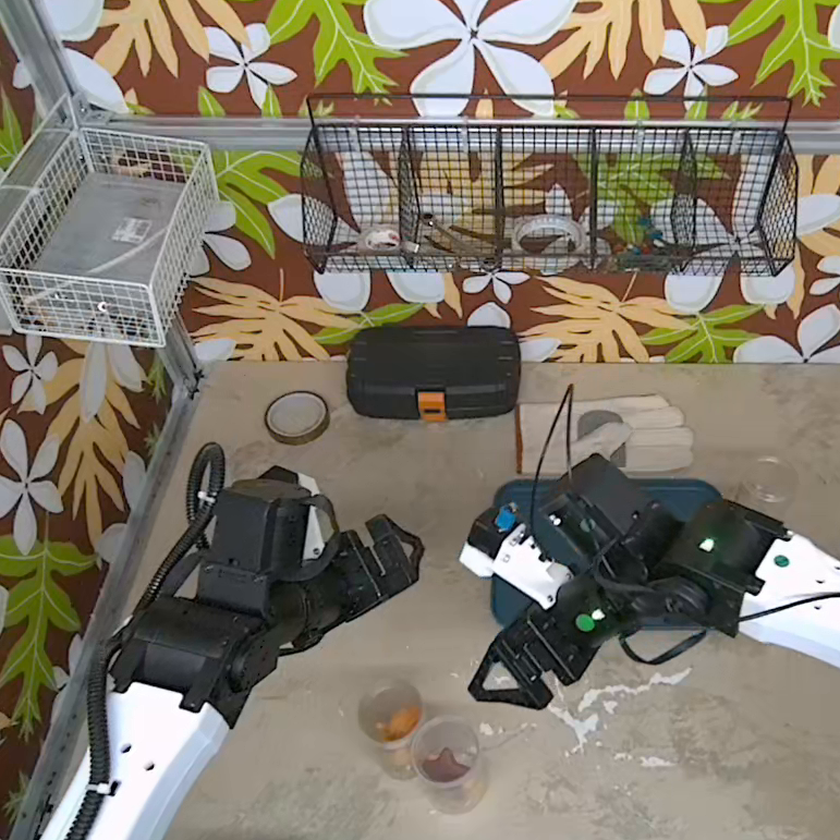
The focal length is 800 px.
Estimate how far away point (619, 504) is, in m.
0.573
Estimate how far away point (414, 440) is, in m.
1.152
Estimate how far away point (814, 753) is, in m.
0.875
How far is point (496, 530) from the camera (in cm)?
65.8
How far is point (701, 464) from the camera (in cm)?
111.8
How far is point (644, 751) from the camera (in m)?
0.876
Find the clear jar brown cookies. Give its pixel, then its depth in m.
(451, 764), 0.794 m
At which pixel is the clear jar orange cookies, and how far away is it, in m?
(392, 717), 0.825 m
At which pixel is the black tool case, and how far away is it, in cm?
(441, 373), 115.1 cm
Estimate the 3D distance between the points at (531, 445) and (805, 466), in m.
0.390
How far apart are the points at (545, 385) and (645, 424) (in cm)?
17.1
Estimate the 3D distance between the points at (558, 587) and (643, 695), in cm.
33.0
